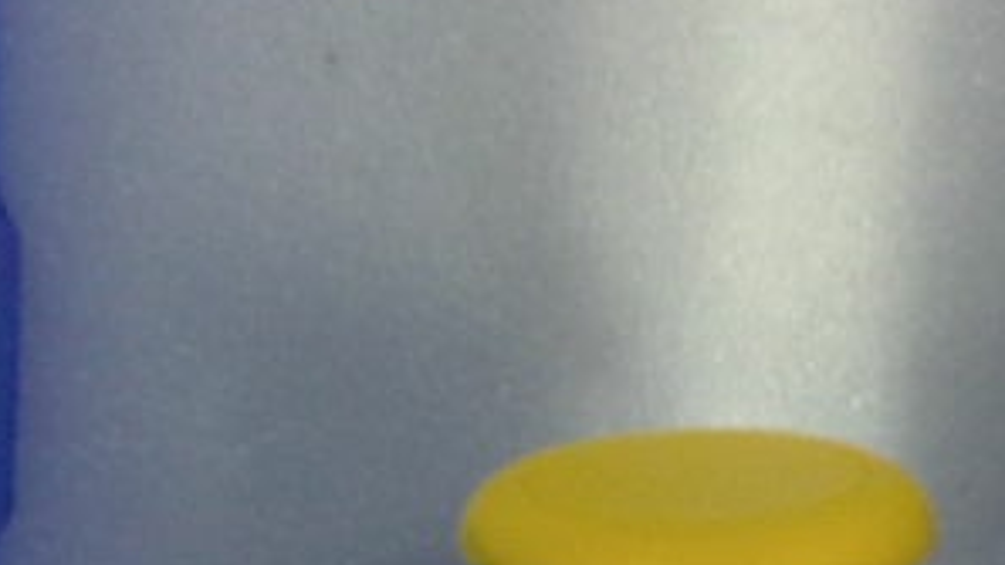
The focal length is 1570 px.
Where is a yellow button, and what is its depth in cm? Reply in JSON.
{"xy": [705, 543], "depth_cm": 13.6}
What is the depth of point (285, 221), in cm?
16.4
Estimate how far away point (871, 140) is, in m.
0.16
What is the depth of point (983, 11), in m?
0.16
